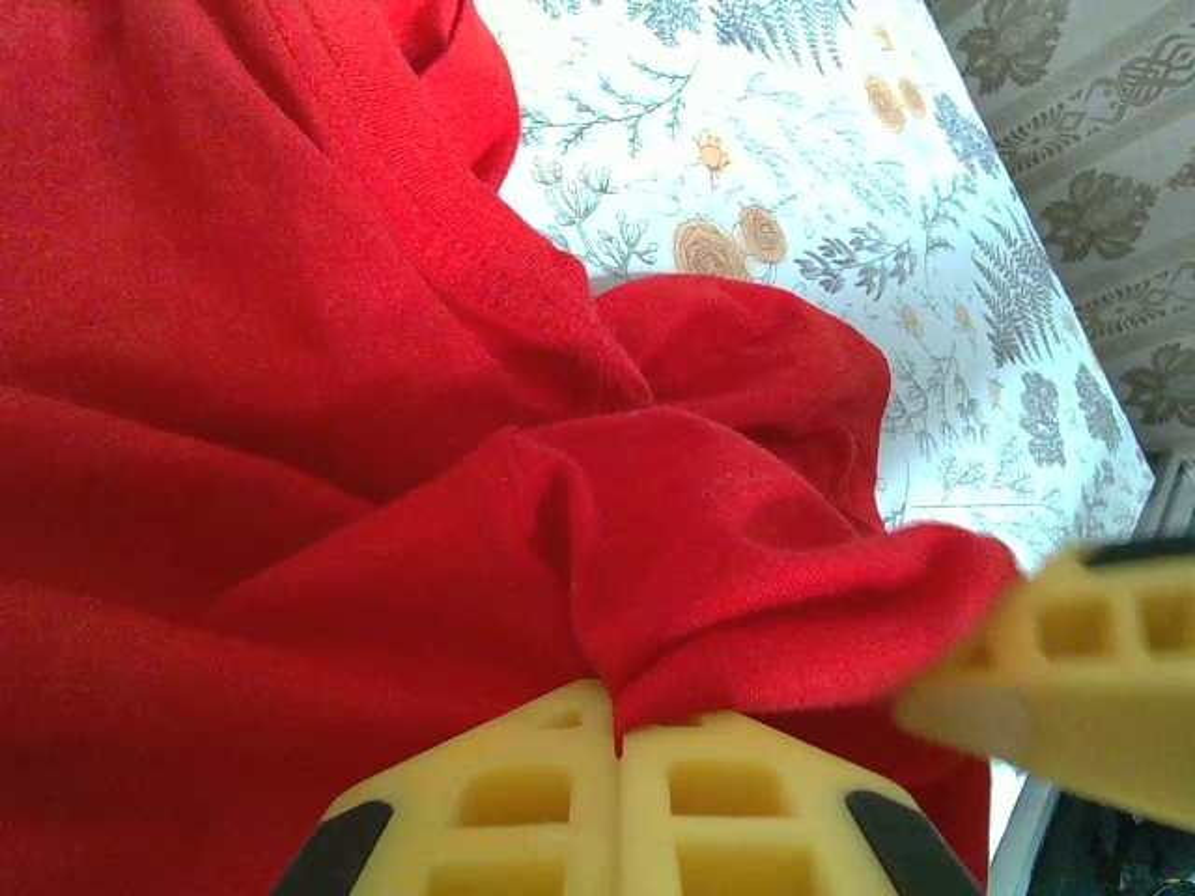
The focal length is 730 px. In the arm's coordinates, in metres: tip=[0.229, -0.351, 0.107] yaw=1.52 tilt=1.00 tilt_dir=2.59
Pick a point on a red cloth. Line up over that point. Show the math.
Red cloth: pixel (350, 486)
Where the gripper would land: (617, 715)
Gap right in the picture: about -0.022 m
Gap up in the picture: about 0.043 m
Picture right, in the arm's axes = (cos(yaw), sin(yaw)) = (cos(1.52), sin(1.52)) = (0.051, 0.999)
Picture up, in the arm's axes = (-sin(yaw), cos(yaw)) = (-0.999, 0.051)
Move = gap right * picture right + gap up * picture up = -0.022 * (0.051, 0.999) + 0.043 * (-0.999, 0.051) = (-0.044, -0.020) m
Goal = tip + move = (0.229, -0.351) + (-0.044, -0.020) = (0.185, -0.371) m
Distance to move = sqrt((-0.044)^2 + (-0.020)^2) = 0.048 m
Lined up before the move (within 0.02 m)? 0.048 >= 0.02, so no
